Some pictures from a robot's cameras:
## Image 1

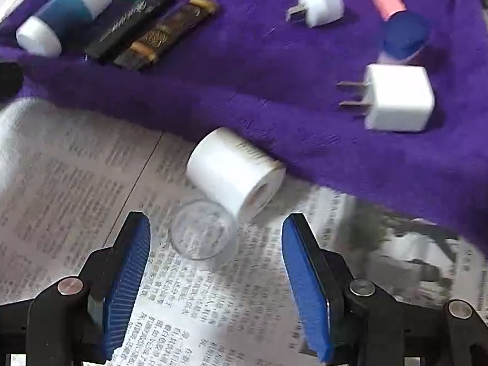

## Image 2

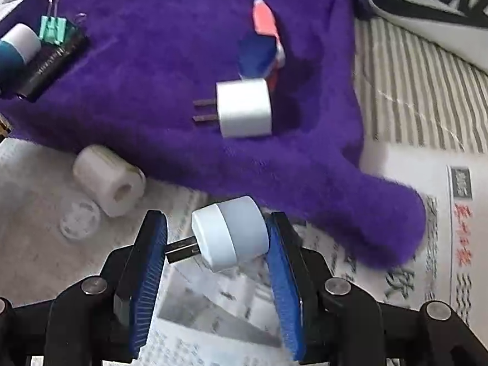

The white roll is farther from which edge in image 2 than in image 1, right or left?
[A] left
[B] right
[B] right
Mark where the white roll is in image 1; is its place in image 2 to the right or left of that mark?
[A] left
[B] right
[A] left
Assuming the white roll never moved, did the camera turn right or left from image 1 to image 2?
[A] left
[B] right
[B] right
